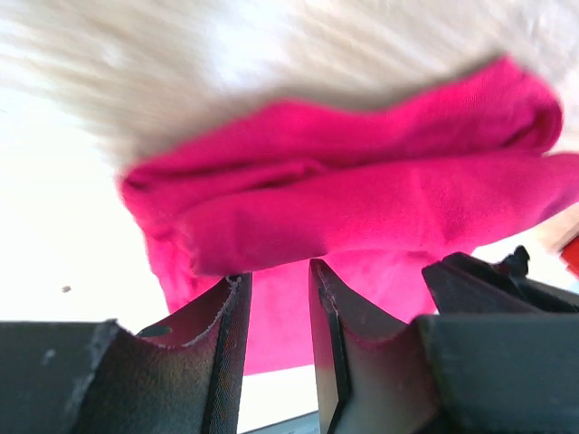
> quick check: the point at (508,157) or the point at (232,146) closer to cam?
The point at (232,146).
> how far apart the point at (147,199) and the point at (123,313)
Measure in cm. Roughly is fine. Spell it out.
Nine centimetres.
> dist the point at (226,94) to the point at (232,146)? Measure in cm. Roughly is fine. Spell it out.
Two centimetres.
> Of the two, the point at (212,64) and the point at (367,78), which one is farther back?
The point at (367,78).
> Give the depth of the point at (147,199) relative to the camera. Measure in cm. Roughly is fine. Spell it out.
Thirteen centimetres.
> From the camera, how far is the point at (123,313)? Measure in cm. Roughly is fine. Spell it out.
Nineteen centimetres.
